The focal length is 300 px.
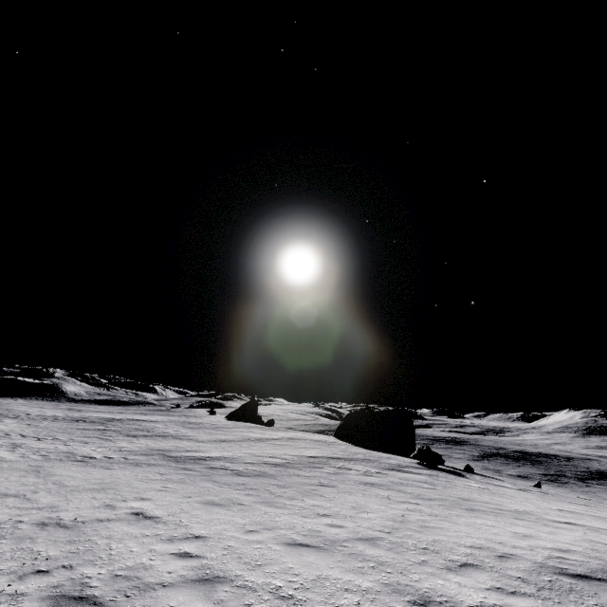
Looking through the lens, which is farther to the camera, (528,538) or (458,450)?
(458,450)

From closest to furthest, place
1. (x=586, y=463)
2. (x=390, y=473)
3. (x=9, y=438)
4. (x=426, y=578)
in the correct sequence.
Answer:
1. (x=426, y=578)
2. (x=390, y=473)
3. (x=9, y=438)
4. (x=586, y=463)

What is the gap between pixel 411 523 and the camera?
9.12 m

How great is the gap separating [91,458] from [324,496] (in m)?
14.0

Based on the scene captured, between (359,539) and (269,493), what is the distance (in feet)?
17.2

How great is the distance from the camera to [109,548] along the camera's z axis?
19.6 feet

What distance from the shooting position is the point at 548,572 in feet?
20.8

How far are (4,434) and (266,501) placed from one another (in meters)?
27.3

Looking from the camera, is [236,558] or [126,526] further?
[126,526]

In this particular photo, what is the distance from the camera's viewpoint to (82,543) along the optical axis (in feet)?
20.2

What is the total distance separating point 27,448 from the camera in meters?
19.5

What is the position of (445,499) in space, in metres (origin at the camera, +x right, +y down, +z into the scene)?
(6.12, 8.46, 13.11)

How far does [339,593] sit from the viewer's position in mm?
4863

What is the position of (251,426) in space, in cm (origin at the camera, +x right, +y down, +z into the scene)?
(-893, 2121, 5241)

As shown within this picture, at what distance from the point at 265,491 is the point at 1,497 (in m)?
8.27

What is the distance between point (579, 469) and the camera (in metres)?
65.9

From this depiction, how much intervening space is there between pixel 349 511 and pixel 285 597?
6075 millimetres

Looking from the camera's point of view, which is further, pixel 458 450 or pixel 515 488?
pixel 458 450

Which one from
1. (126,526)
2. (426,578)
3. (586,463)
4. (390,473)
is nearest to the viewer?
(426,578)

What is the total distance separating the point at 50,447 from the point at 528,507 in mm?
27958

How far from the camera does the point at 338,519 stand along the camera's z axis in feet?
29.3

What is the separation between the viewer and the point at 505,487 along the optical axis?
19219 millimetres

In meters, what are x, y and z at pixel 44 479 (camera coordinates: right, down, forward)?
(-10.06, 6.82, 11.77)
